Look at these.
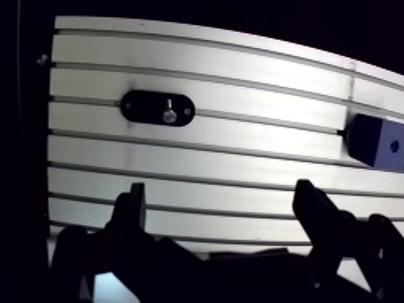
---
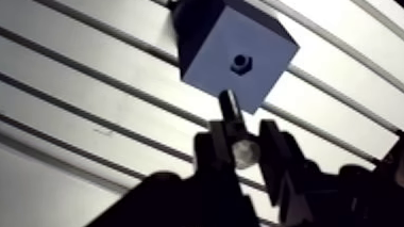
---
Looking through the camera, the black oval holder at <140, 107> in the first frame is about 0.416 meters away.
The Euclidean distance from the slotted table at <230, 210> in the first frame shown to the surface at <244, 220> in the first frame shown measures 0.030 meters.
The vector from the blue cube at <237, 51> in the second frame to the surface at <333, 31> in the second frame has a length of 0.134 meters.
